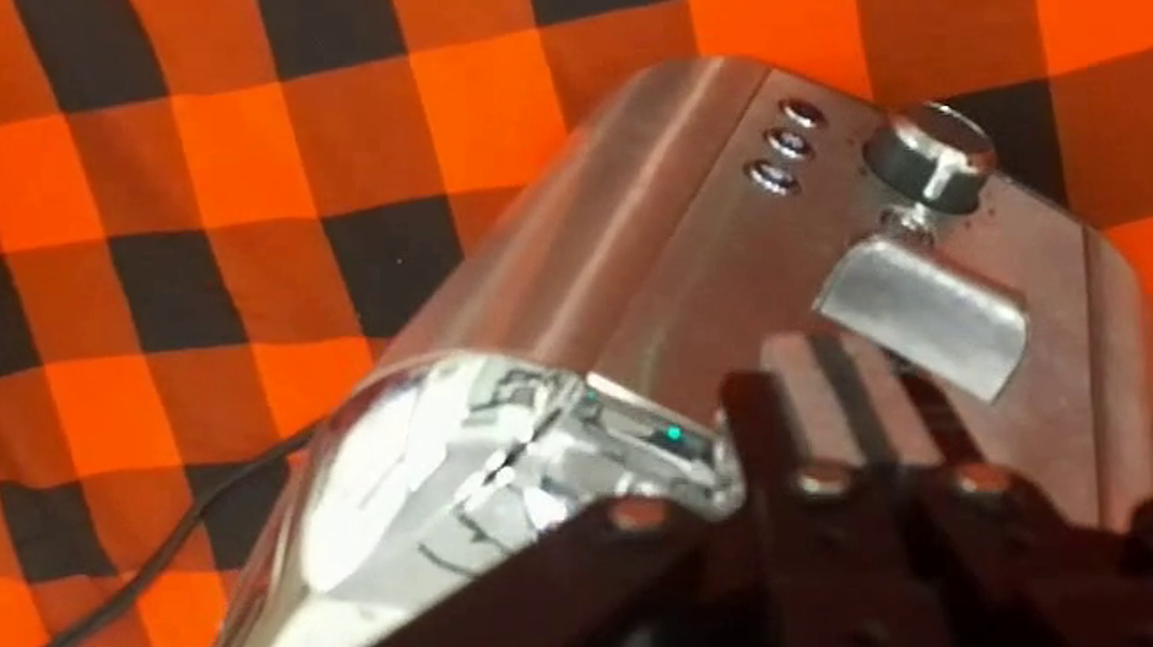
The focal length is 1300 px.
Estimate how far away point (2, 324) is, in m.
0.444
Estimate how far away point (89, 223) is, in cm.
41.9
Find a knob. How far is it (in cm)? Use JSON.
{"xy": [927, 152], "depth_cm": 27.5}
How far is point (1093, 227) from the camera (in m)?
0.330
